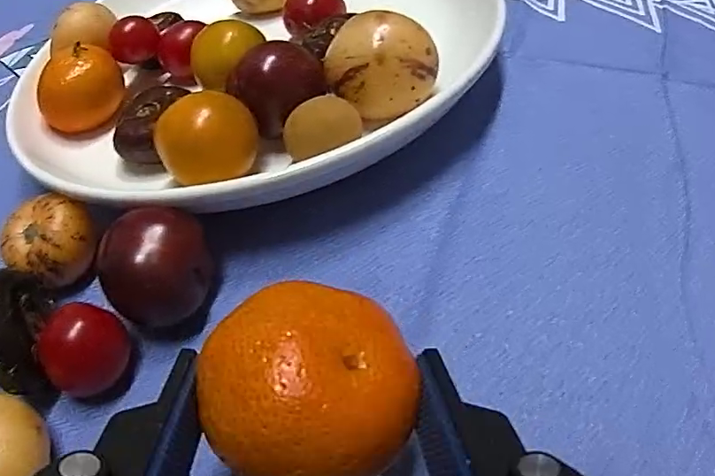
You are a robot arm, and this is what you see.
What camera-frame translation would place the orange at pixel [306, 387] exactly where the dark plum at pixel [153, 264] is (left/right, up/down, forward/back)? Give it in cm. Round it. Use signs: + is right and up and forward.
[-5, 2, 7]

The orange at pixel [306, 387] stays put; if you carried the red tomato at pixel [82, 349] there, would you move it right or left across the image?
right

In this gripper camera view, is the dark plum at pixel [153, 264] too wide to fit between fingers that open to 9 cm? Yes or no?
no

